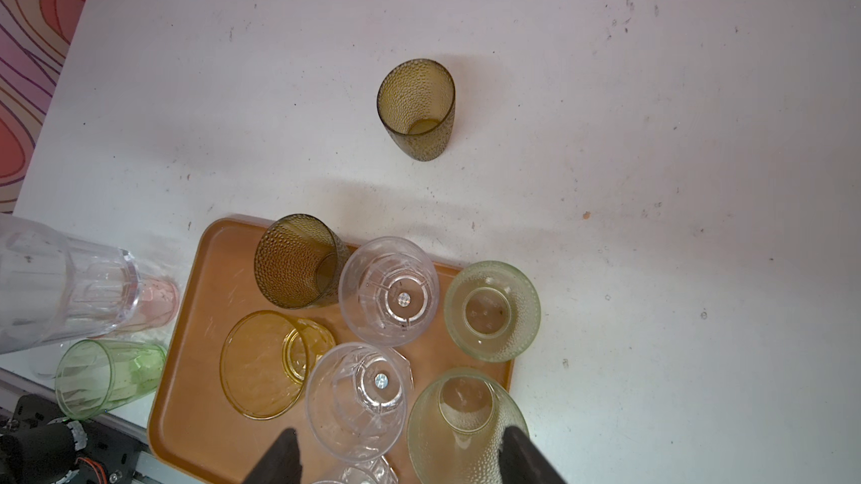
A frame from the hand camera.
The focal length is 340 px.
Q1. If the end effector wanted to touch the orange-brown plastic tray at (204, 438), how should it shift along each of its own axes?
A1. left: 21.2 cm, then down: 25.9 cm, then forward: 19.5 cm

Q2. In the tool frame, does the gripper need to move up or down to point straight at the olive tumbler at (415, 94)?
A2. up

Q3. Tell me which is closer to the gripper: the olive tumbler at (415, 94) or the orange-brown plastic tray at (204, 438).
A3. olive tumbler

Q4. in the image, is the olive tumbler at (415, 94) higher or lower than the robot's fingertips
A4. higher

